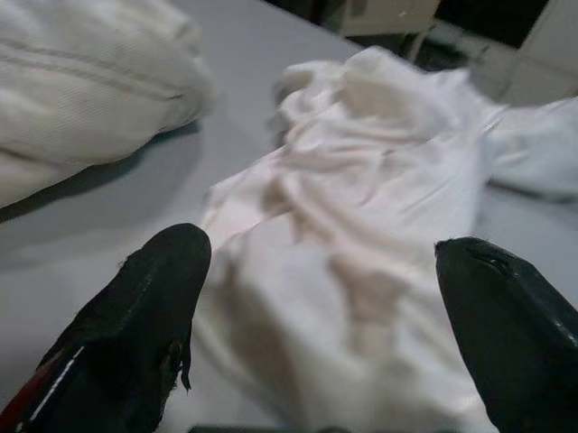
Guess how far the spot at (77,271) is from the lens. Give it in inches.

~6.1 in

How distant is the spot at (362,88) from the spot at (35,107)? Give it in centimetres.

~18.8 cm

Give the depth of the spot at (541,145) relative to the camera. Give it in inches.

~10.6 in

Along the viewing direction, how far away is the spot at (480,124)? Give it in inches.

~11.4 in

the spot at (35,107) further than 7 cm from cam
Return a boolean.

true

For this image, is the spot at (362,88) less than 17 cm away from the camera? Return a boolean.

false

